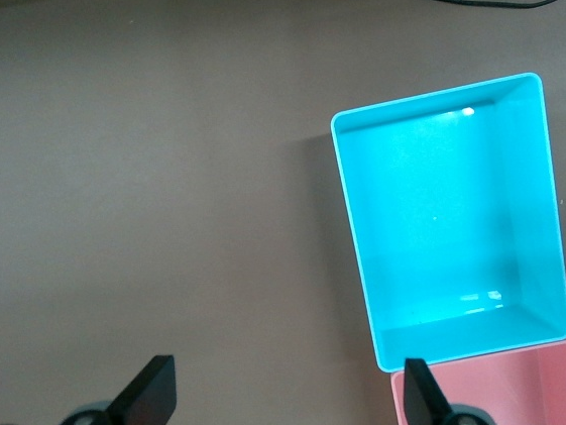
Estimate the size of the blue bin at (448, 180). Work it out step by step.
Physical size ≈ 31.7 cm
Edge pixels: (434, 93), (482, 353)
Size in pixels = sqrt((482 - 434)^2 + (353 - 93)^2) = 264 px
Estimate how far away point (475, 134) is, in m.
0.533
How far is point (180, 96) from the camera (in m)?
0.530
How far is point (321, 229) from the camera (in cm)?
55.1
